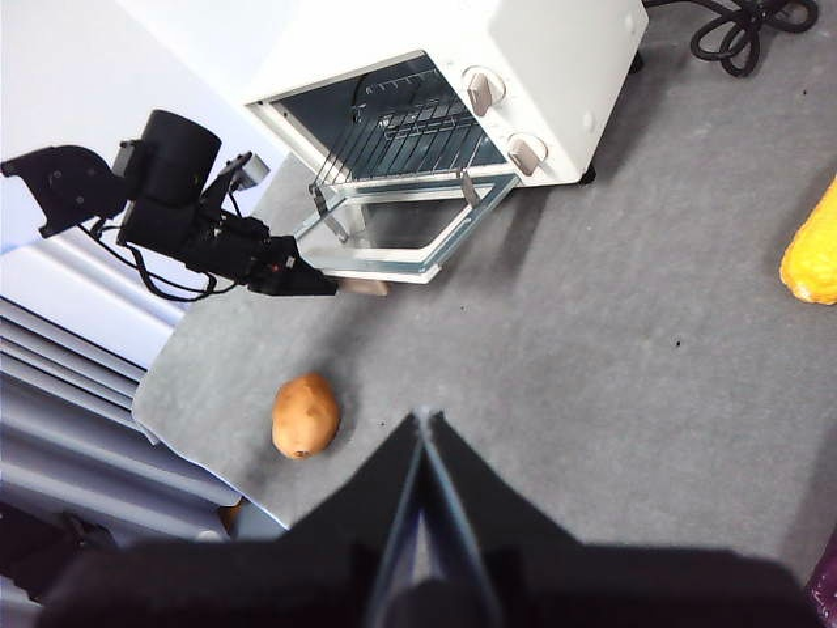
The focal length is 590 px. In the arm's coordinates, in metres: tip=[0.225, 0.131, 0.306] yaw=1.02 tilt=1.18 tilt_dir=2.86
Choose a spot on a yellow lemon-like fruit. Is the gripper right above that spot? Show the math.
Yellow lemon-like fruit: pixel (810, 247)
Going straight down, the gripper lands: below the picture
Gap right in the picture ≈ 0.131 m
Gap up in the picture ≈ 0.206 m
Picture right, in the arm's axes = (cos(yaw), sin(yaw)) = (cos(1.02), sin(1.02)) = (0.523, 0.852)
Picture up, in the arm's axes = (-sin(yaw), cos(yaw)) = (-0.852, 0.523)
Move = gap right * picture right + gap up * picture up = 0.131 * (0.523, 0.852) + 0.206 * (-0.852, 0.523) = (-0.107, 0.219) m
Goal = tip + move = (0.225, 0.131) + (-0.107, 0.219) = (0.118, 0.350) m
Distance to move = sqrt((-0.107)^2 + 0.219^2) = 0.244 m
Lined up (within 0.02 m)? 0.244 >= 0.02, so no
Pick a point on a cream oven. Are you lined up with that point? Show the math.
Cream oven: pixel (525, 51)
Going straight down, the gripper lands: below the picture
Gap right in the picture ≈ 0.015 m
Gap up in the picture ≈ 0.386 m
Picture right, in the arm's axes = (cos(yaw), sin(yaw)) = (cos(1.02), sin(1.02)) = (0.523, 0.852)
Picture up, in the arm's axes = (-sin(yaw), cos(yaw)) = (-0.852, 0.523)
Move = gap right * picture right + gap up * picture up = 0.015 * (0.523, 0.852) + 0.386 * (-0.852, 0.523) = (-0.321, 0.215) m
Goal = tip + move = (0.225, 0.131) + (-0.321, 0.215) = (-0.096, 0.346) m
Distance to move = sqrt((-0.321)^2 + 0.215^2) = 0.386 m
Lined up (within 0.02 m)? 0.386 >= 0.02, so no
